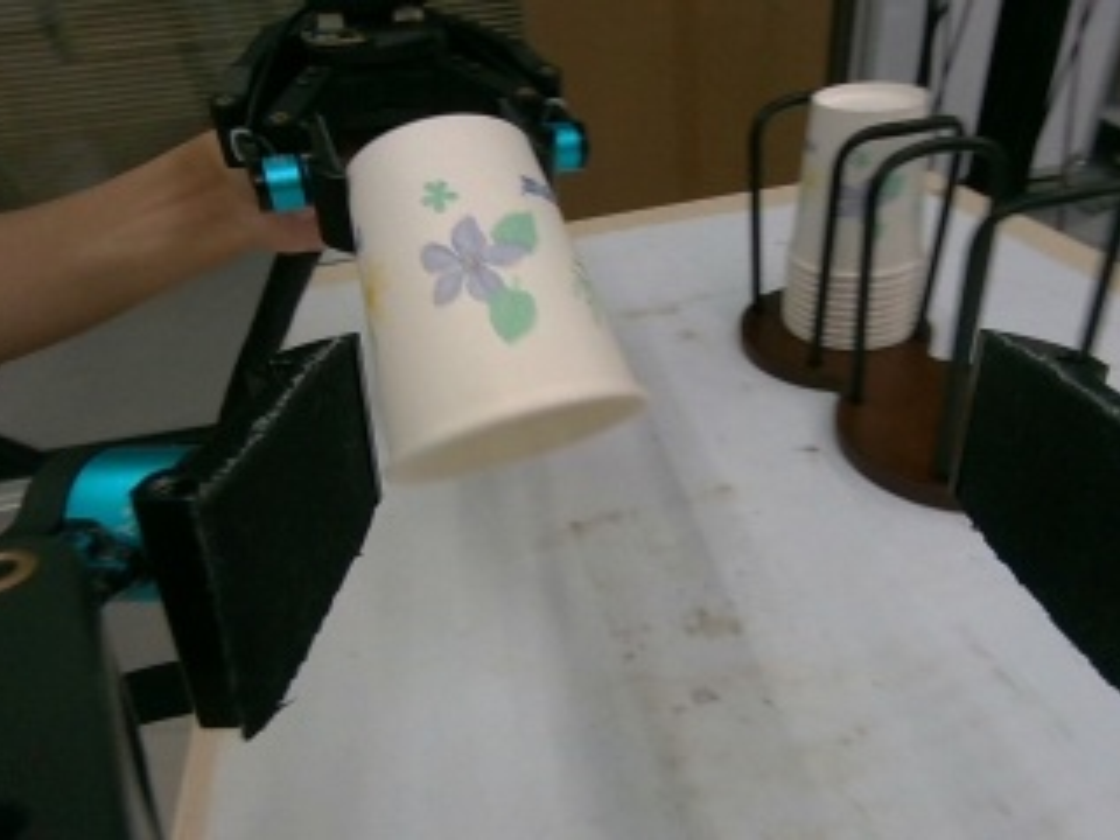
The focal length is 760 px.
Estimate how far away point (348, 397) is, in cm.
9.8
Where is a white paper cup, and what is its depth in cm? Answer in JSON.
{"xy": [505, 376], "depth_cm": 16.1}
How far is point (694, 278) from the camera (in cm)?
51.5
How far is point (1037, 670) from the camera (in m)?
0.254
